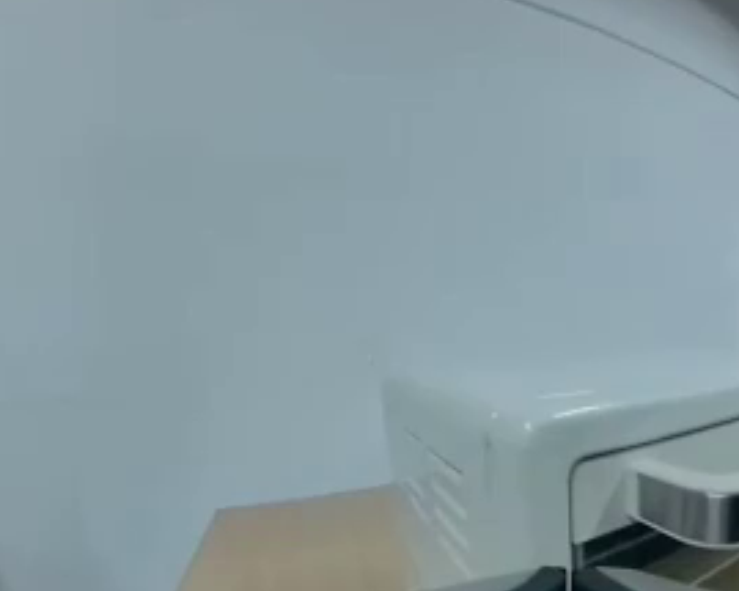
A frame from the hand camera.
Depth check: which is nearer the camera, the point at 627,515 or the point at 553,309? point at 627,515
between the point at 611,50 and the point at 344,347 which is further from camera point at 611,50
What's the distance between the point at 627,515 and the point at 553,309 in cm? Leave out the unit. 106.5
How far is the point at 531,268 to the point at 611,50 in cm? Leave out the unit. 90.5
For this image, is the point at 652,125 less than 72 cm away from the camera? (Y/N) N
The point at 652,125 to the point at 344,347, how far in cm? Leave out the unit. 127.8
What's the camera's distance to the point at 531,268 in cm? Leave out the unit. 110.1
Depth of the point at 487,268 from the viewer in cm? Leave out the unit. 108.6
